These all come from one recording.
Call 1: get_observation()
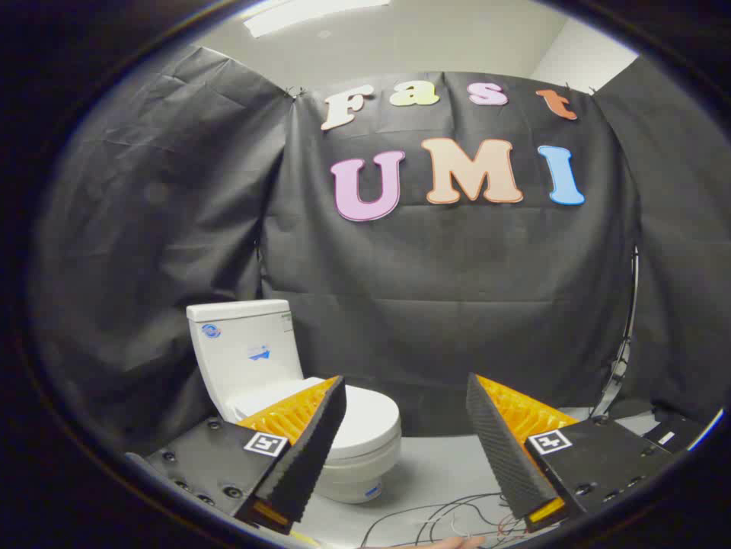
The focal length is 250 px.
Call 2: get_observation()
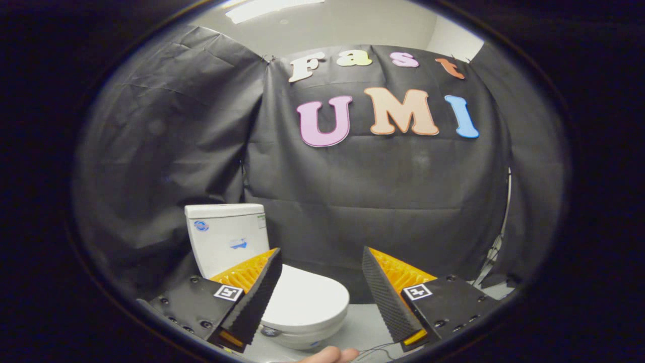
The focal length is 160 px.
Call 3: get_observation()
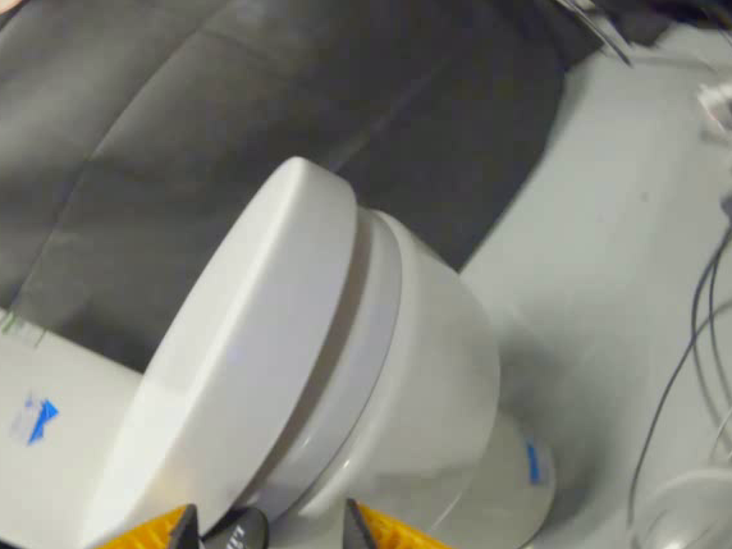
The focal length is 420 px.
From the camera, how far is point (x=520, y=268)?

28.1 inches.

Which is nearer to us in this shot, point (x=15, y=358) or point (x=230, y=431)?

Point (x=230, y=431).

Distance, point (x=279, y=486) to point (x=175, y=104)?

25.2 inches.

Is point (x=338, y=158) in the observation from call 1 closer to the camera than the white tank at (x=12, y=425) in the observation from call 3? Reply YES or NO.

NO.

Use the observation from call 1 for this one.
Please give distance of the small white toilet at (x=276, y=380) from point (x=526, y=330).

33.7 inches.

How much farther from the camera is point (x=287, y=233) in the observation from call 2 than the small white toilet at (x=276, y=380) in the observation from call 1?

5.1 inches.

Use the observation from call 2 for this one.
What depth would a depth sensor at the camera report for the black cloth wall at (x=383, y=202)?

27.1 inches.

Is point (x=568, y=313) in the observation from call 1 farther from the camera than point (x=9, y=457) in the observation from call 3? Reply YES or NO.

YES.

